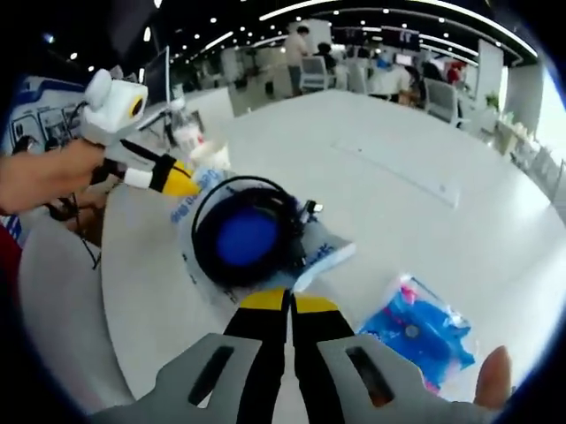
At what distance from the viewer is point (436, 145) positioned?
39.1cm

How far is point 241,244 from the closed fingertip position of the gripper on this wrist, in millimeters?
68

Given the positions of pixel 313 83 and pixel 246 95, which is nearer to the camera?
pixel 313 83

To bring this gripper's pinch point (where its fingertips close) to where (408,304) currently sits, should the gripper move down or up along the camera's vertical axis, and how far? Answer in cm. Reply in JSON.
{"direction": "down", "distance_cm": 2.7}

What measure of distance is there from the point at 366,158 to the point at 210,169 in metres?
0.300

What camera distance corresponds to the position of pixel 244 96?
3.948m

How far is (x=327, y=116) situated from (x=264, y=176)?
369 mm

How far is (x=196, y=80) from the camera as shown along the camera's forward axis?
3.469 meters

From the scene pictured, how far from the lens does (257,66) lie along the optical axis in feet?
11.843

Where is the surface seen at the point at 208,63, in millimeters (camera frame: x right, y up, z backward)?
(-1933, 3604, -3301)

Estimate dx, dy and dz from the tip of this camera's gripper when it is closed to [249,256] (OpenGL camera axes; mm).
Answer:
(-43, 14, -29)

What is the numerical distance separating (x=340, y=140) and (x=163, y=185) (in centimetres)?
39.3

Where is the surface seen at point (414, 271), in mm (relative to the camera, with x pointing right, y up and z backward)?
(156, -77, -181)

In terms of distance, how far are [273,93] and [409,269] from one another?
4.773 meters

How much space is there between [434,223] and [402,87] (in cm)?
238.6

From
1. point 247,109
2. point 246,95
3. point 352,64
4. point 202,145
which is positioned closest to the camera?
point 202,145

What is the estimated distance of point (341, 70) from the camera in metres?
2.346

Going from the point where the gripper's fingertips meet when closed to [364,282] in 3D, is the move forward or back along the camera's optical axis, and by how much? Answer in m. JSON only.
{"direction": "forward", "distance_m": 0.059}

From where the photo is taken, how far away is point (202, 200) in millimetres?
211

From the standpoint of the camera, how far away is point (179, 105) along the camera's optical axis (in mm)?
275

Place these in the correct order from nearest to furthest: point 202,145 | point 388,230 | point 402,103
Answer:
point 388,230, point 202,145, point 402,103

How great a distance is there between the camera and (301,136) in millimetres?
459

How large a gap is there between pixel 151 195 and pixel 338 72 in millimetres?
3180

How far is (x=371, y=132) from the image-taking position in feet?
1.471

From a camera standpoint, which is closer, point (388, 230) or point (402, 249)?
point (402, 249)

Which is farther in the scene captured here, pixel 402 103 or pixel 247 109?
pixel 247 109

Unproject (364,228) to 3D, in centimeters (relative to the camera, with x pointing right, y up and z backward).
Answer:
(10.6, -2.7, -23.8)
